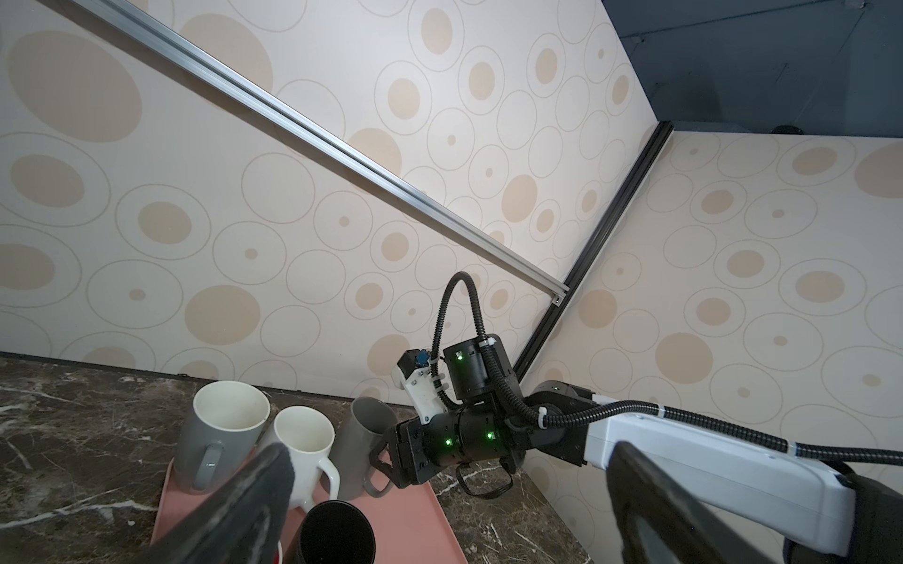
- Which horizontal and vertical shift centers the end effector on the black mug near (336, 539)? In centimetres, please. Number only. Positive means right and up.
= -12.0, -30.6
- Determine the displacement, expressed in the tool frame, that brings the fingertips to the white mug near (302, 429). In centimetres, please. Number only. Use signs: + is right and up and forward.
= -20.2, -28.9, 25.4
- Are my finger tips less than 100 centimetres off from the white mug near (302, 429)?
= yes
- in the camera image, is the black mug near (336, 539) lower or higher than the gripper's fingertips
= lower
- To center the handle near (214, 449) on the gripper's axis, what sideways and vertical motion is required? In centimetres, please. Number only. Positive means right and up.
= -24.1, -20.7
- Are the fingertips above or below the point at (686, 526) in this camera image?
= above
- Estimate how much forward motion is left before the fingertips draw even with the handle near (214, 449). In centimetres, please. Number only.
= 16.3
